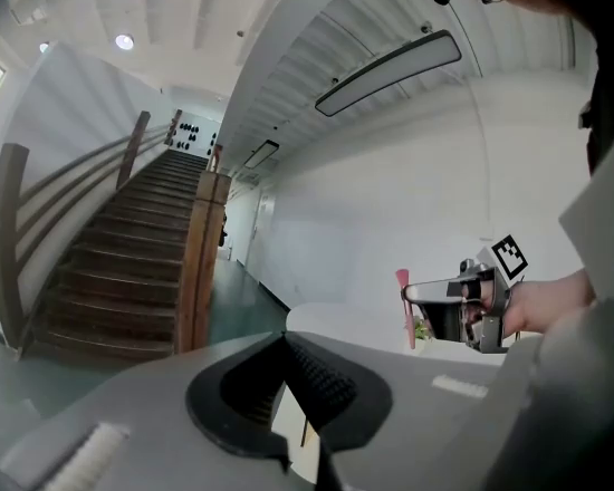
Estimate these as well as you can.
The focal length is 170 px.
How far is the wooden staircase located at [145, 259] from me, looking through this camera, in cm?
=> It's 112.0cm away.
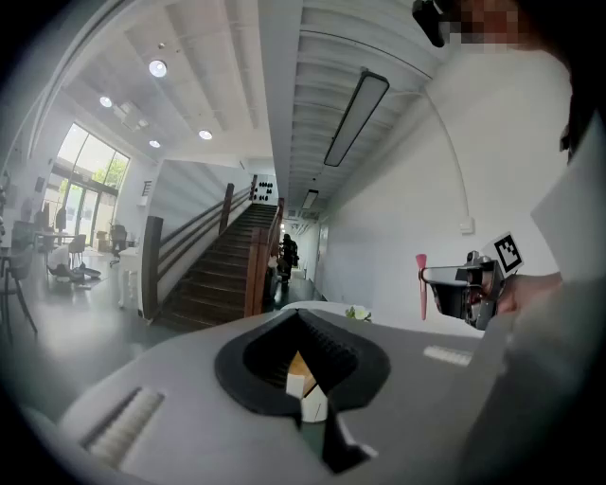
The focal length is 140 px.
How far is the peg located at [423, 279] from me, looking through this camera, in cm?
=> It's 19.5cm away.
